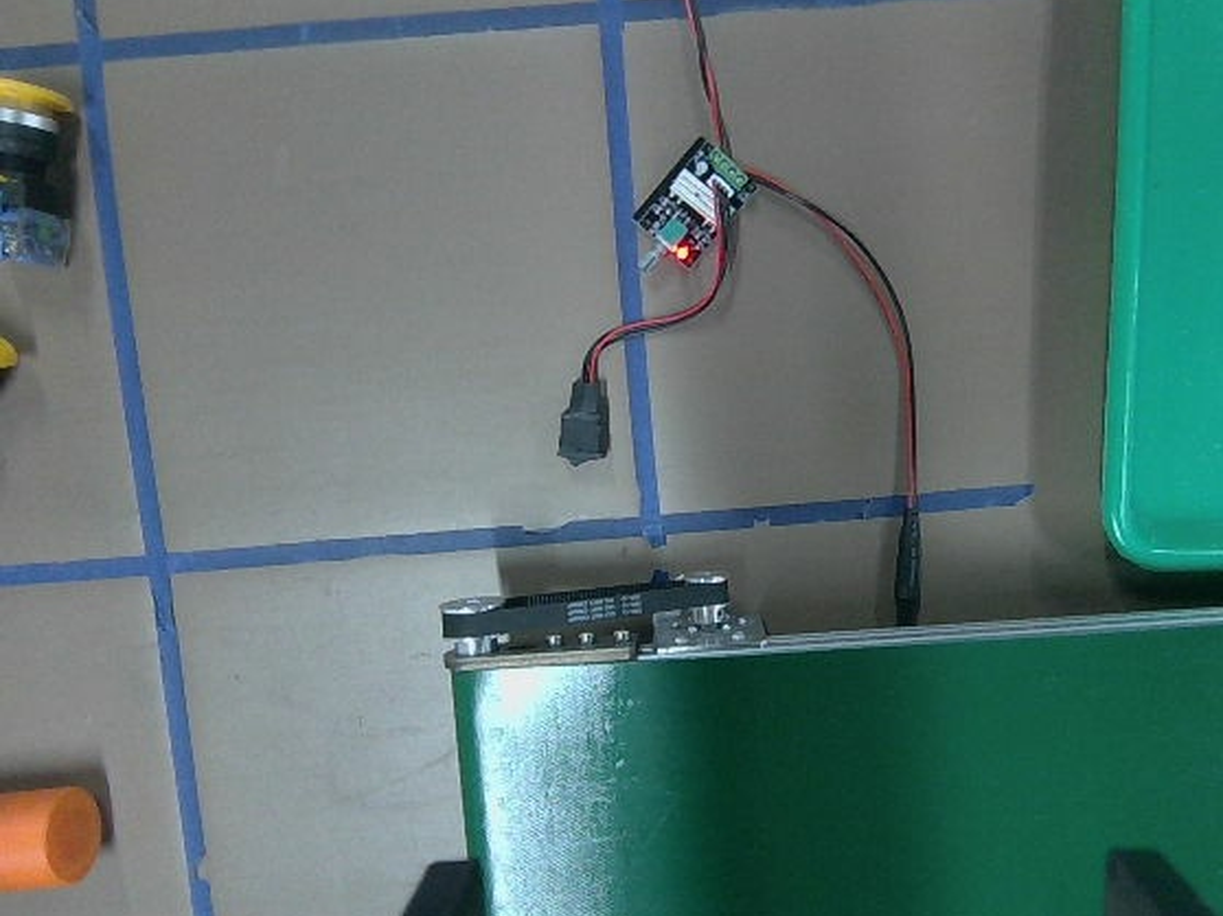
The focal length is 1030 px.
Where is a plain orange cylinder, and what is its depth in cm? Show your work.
Location: (51, 827)
Edge pixels: (51, 789), (51, 888)
Size in pixels = 888 - 789 = 99 px
True size ≈ 4.5 cm
Depth = focal length · true size / size in pixels = 1030 · 4.5 / 99 = 46.8 cm
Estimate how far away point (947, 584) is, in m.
0.504
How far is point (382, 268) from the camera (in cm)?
47.3
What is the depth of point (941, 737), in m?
0.423
